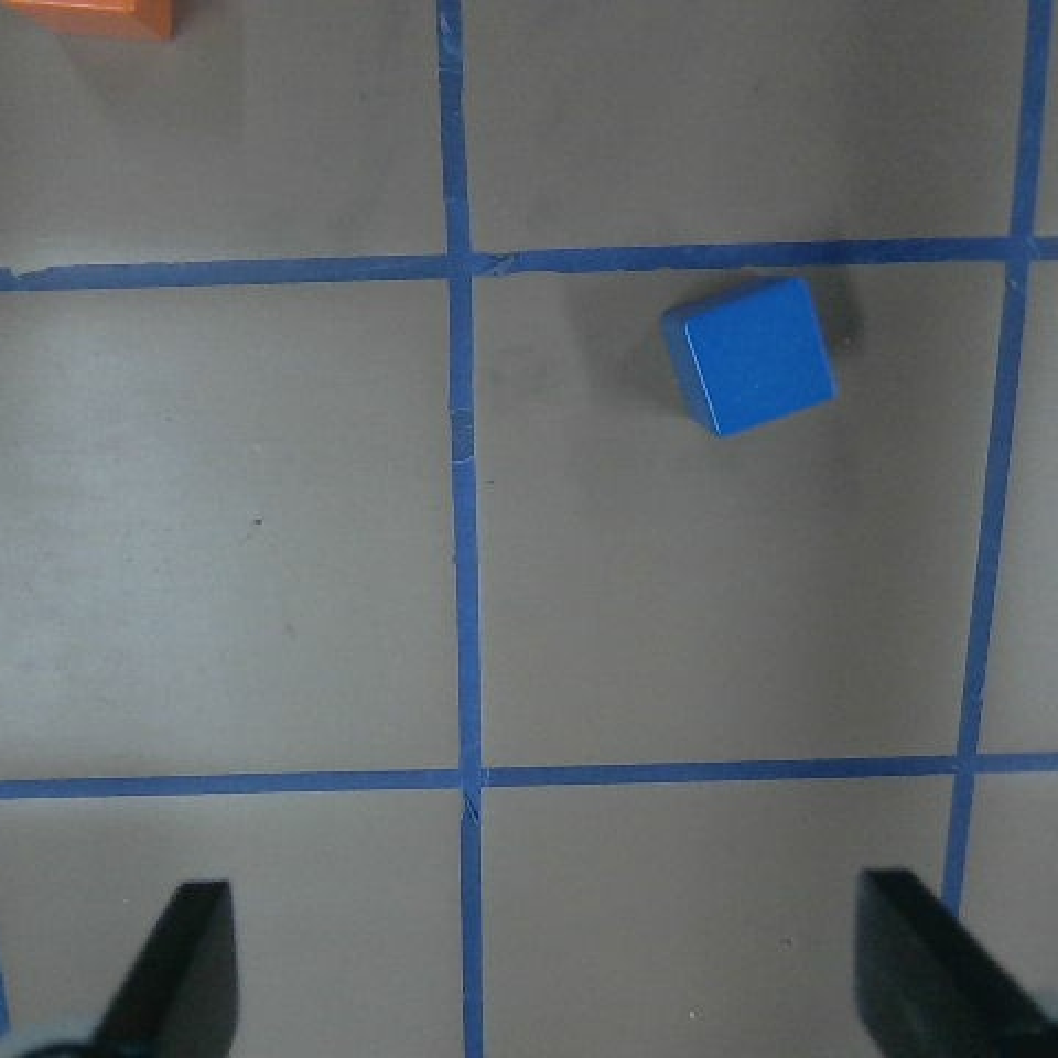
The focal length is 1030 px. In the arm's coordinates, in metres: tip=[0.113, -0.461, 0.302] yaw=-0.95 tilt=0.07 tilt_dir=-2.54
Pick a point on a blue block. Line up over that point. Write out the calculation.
Blue block: pixel (746, 347)
Where the gripper would land: (491, 533)
Gap right in the picture ≈ 0.098 m
Gap up in the picture ≈ 0.081 m
Picture right, in the arm's axes = (cos(yaw), sin(yaw)) = (cos(-0.95), sin(-0.95)) = (0.582, -0.813)
Picture up, in the arm's axes = (-sin(yaw), cos(yaw)) = (0.813, 0.582)
Move = gap right × picture right + gap up × picture up = 0.098 × (0.582, -0.813) + 0.081 × (0.813, 0.582) = (0.123, -0.033) m
Goal = tip + move = (0.113, -0.461) + (0.123, -0.033) = (0.236, -0.494) m
Distance to move = √(0.123² + (-0.033)²) = 0.127 m
Lined up to begin with (within 0.02 m)? 0.127 ≥ 0.02, so no
